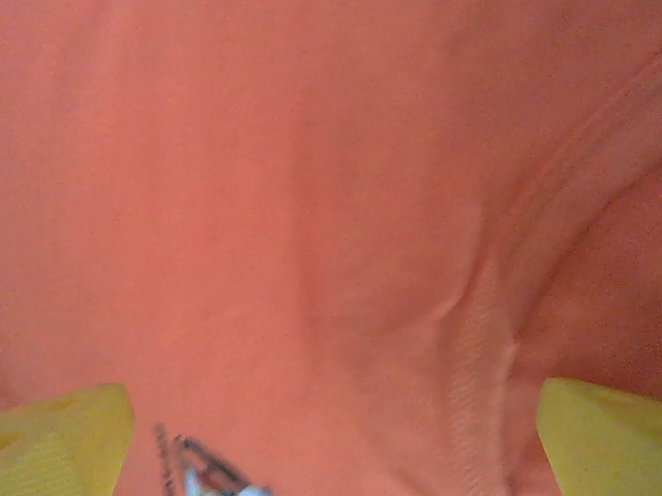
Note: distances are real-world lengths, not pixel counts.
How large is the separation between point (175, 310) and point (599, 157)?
0.472 ft

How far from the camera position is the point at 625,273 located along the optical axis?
0.080 metres

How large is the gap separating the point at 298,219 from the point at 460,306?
1.95 inches

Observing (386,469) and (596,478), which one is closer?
(596,478)

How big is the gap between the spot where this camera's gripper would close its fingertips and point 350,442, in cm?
5.1

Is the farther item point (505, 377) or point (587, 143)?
point (505, 377)

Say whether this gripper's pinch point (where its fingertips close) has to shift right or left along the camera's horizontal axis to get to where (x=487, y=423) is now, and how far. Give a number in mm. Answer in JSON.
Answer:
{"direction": "right", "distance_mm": 41}

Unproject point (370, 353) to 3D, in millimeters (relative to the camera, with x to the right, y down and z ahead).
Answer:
(13, 30, 118)

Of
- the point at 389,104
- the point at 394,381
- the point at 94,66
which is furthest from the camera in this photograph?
the point at 94,66

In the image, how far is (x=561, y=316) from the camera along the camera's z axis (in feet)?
0.292

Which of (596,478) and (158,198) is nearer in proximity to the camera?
(596,478)

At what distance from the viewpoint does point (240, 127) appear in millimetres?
116

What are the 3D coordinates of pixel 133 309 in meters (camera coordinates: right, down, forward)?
(-0.082, 0.026, 0.172)

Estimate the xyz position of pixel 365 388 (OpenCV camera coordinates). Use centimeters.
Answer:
(1.2, 4.2, 12.3)

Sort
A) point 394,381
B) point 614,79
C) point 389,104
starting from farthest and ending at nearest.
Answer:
point 394,381 > point 389,104 > point 614,79

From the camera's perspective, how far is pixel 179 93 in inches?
4.87

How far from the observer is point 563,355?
0.091 meters

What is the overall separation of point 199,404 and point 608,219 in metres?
0.160

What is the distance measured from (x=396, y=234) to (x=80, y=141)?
131 millimetres

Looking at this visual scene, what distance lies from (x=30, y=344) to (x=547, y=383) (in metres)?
0.274

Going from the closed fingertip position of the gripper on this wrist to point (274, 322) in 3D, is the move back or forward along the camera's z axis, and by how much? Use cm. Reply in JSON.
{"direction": "forward", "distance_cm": 4.1}

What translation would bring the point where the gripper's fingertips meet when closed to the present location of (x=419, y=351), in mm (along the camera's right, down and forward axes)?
(24, -7, 17)

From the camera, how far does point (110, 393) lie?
8.6 centimetres

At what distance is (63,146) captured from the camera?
0.162 metres

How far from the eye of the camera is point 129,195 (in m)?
0.151

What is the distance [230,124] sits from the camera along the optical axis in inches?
4.63

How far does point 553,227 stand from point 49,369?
0.274 metres
